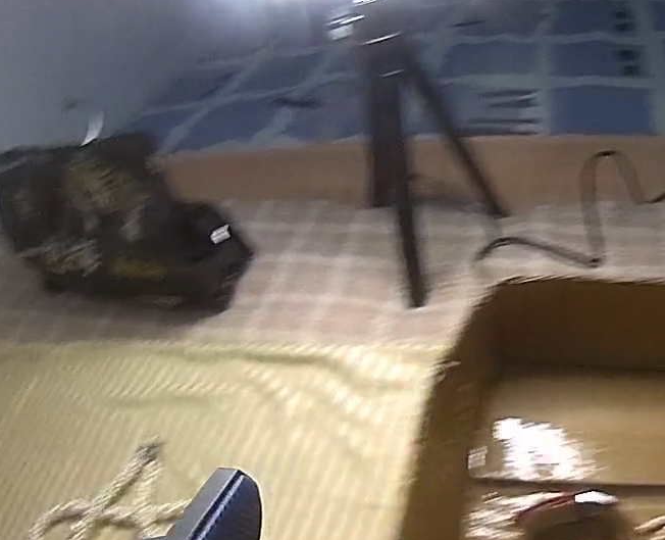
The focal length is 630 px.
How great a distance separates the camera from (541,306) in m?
0.320

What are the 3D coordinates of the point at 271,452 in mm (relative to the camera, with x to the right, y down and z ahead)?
(-38, 104, 355)

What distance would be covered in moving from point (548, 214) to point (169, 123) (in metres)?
0.573

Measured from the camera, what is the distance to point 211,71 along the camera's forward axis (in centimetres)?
97.9

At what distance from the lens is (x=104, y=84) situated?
0.868 m

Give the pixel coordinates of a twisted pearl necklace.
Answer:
(99,519)

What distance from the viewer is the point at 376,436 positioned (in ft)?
1.131

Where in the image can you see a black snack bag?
(119, 223)

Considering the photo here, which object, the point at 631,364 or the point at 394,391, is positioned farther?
the point at 394,391

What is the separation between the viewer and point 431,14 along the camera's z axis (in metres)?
0.935

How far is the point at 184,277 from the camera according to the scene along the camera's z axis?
453mm

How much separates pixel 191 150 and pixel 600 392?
56.9cm

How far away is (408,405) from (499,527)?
9.7 cm

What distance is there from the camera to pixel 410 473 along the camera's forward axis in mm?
249

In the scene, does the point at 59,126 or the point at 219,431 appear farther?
the point at 59,126

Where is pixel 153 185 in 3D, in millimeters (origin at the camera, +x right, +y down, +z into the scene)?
(-125, -57, 418)

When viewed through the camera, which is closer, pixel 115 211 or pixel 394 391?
pixel 394 391

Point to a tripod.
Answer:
(400, 161)

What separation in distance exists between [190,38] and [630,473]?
3.287 feet

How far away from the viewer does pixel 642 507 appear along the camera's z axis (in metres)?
0.259
